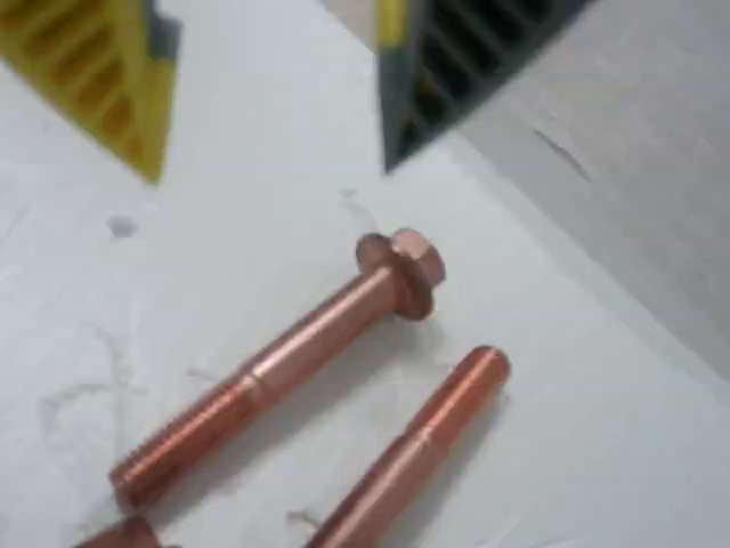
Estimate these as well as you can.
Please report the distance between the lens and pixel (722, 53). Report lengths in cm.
16.0 cm.
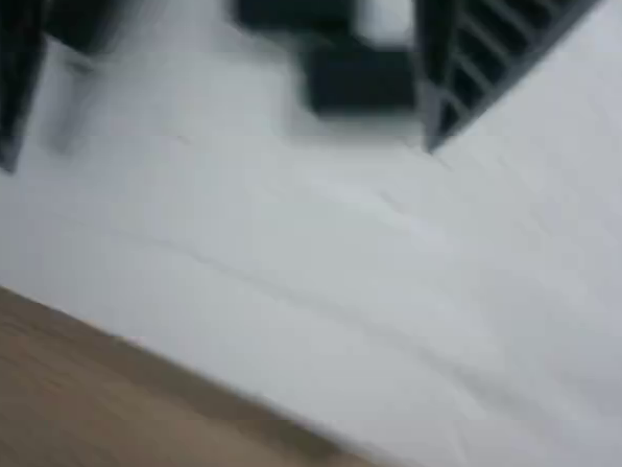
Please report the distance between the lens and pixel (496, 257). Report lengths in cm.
25.3 cm.
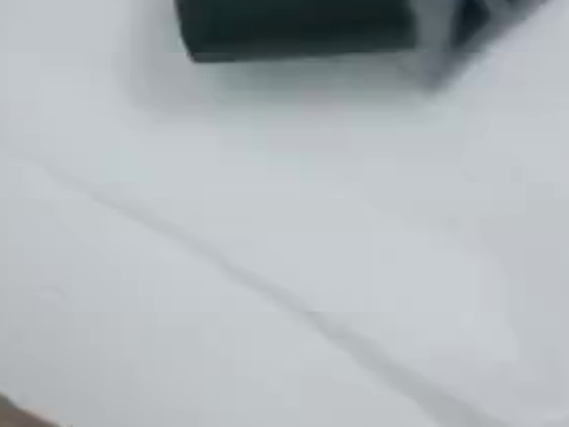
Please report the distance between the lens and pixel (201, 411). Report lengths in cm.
21.4 cm.
